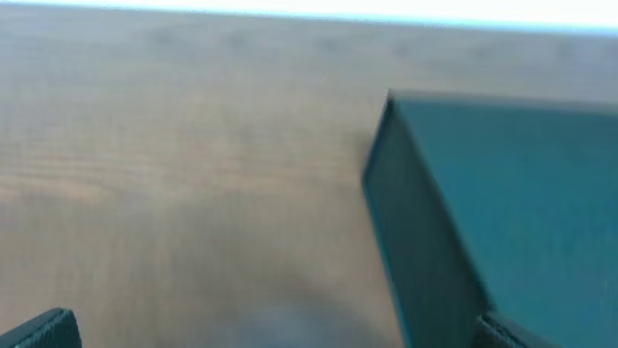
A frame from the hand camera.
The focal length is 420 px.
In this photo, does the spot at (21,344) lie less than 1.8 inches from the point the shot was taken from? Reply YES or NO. NO
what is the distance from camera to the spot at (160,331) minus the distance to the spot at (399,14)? roughly -15.7 inches
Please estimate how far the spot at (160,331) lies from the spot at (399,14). roughly 21.5 inches
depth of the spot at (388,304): roughly 10.2 inches
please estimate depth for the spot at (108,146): roughly 12.6 inches
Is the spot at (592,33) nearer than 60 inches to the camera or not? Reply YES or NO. YES
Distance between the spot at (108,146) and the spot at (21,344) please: roughly 10.9 inches
